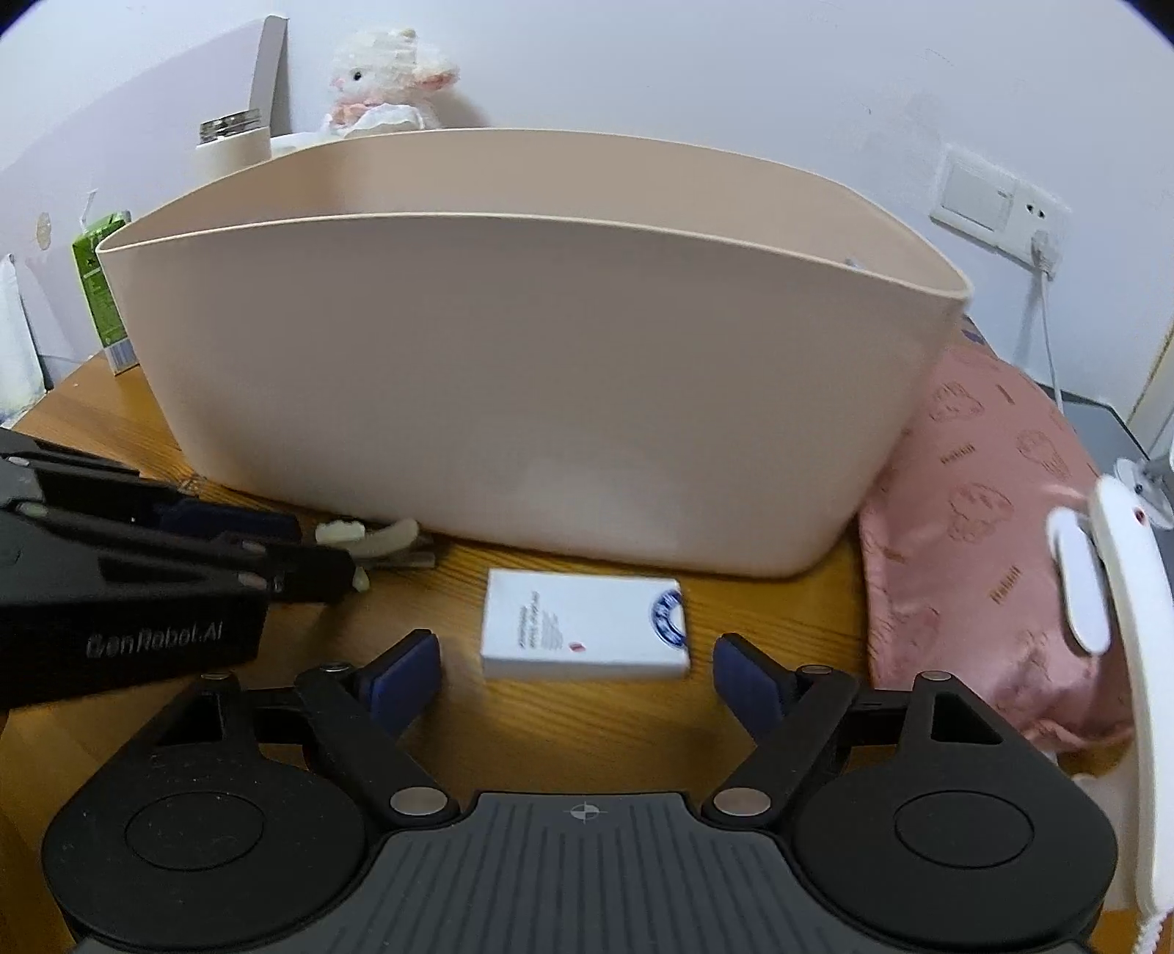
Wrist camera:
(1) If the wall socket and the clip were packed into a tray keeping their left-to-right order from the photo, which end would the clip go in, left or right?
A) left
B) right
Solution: A
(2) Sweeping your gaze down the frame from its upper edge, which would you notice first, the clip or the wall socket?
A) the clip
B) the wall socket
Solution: B
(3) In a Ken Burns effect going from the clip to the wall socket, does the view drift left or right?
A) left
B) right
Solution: B
